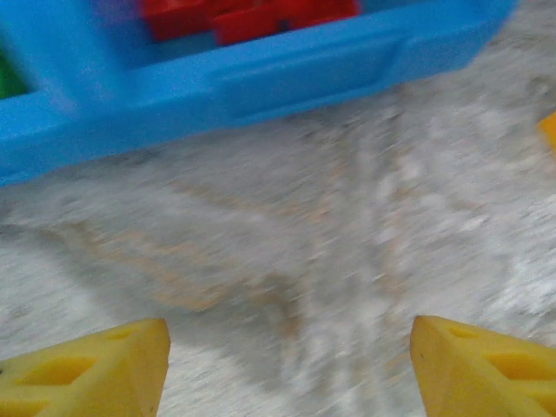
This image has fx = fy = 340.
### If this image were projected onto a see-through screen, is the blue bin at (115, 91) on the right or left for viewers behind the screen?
right

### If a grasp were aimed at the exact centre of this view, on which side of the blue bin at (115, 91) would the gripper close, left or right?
right

